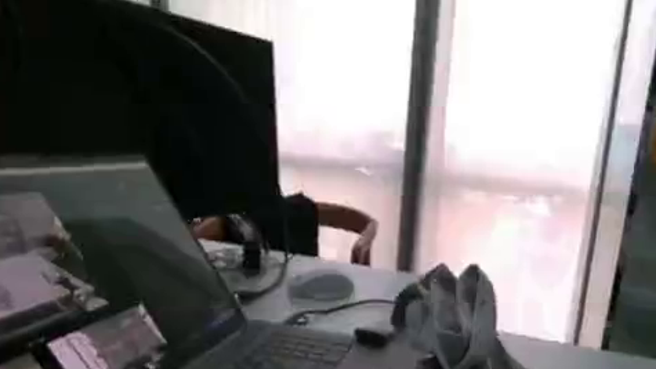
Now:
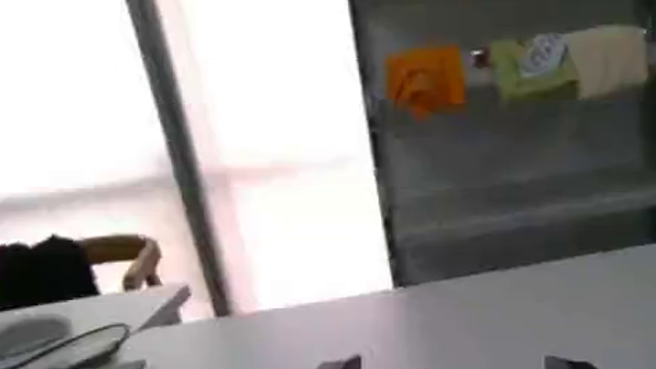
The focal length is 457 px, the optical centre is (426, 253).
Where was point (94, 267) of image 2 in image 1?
[320, 227]
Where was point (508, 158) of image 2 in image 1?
out of view
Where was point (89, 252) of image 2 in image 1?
[320, 213]
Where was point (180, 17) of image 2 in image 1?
[455, 33]
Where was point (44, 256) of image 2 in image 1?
[291, 207]
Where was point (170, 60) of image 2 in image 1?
[434, 68]
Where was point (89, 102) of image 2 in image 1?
[358, 90]
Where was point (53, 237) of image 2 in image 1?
[300, 193]
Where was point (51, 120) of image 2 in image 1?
[326, 99]
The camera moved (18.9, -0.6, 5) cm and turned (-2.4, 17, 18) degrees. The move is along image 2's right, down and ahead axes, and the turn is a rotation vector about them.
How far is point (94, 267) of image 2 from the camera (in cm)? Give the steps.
In image 1: (320, 227)
Lens distortion: small
Without the rotation = (320, 227) rotated by (2.4, -17, -18) degrees = (157, 265)
Disparity in x = 157 - 94 = 63 px
Pixels from centre = 157 - 426 = -269 px
Depth = (focal length × move right - pixels from centre × move ahead) / disparity = (457 × 18.9 - (-269) × 5) / 63 = (8637.3 - (-1345)) / 63 = 9982.3 / 63 = 158.4 cm
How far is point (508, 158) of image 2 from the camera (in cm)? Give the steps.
In image 1: out of view, so can't triangulate
Estimated depth ≈ 150.1 cm
